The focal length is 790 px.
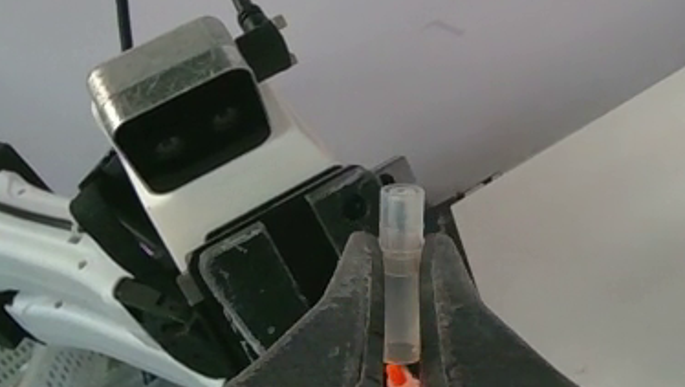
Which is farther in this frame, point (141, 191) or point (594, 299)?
point (594, 299)

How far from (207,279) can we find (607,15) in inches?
22.16

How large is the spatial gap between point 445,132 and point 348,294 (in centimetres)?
64.7

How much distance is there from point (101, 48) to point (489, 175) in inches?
14.79

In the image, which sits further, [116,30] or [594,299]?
[116,30]

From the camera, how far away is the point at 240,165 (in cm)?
24.5

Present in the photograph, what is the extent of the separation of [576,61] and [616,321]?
291 mm

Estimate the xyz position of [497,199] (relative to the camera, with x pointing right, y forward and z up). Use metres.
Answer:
(0.133, 0.667, -0.004)

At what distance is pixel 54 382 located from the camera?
73.4cm

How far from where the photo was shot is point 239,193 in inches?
9.62

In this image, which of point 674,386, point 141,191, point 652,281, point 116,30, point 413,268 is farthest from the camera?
point 116,30

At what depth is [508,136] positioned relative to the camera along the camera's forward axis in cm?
75.1

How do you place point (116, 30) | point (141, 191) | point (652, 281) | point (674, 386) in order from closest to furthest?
point (141, 191)
point (674, 386)
point (652, 281)
point (116, 30)

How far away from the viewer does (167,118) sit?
0.219 meters

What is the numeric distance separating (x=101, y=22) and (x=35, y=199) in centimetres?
21.8

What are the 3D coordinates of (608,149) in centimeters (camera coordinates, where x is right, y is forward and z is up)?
(21.7, 62.3, 3.6)

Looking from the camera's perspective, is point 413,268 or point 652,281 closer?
point 413,268

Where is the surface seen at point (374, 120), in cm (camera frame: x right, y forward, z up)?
(3.2, 73.2, 6.8)

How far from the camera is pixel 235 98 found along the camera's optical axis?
0.744 ft

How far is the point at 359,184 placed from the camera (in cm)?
23.0

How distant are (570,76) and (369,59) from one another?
0.189 meters

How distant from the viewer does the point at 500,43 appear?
694 millimetres

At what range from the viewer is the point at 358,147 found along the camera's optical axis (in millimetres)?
751
